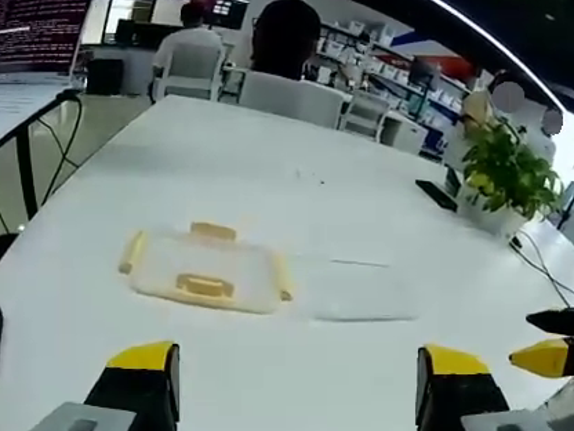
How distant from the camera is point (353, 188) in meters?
0.69

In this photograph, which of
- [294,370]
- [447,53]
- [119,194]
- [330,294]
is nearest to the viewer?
[294,370]

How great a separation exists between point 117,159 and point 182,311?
38.0 centimetres

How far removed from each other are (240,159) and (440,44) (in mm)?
6150

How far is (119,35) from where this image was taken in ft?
12.57

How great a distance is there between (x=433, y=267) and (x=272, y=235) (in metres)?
0.31

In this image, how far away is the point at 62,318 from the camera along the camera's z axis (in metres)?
0.21

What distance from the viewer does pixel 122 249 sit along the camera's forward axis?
32.3 centimetres

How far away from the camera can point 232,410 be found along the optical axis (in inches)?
8.12

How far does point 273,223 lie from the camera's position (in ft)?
1.54

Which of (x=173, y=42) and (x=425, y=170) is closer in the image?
(x=425, y=170)

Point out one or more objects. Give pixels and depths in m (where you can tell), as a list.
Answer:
- white table [278,397]: 0.229 m
- laptop [2,51]
- dark phone [433,196]: 0.828 m
- potted plant [505,176]: 0.667 m
- clear container [204,274]

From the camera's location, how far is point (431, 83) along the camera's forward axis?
391.5 centimetres

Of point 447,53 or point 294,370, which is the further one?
point 447,53

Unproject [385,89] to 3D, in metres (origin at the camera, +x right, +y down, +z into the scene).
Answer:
(1.771, -2.296, 4.735)

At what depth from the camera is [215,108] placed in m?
1.00

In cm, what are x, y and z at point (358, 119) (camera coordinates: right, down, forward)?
(81.0, -110.4, 316.7)

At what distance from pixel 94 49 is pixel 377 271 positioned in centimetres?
518.2
